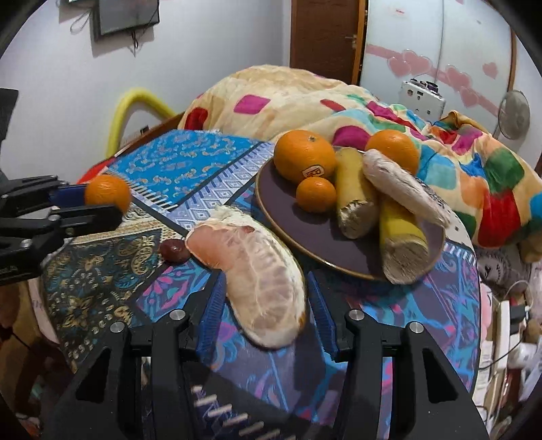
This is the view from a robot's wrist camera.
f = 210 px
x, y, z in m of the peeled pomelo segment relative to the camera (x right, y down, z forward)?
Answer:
[-0.008, 0.025, 0.122]
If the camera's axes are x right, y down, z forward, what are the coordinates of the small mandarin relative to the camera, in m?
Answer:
[0.040, -0.024, 0.161]
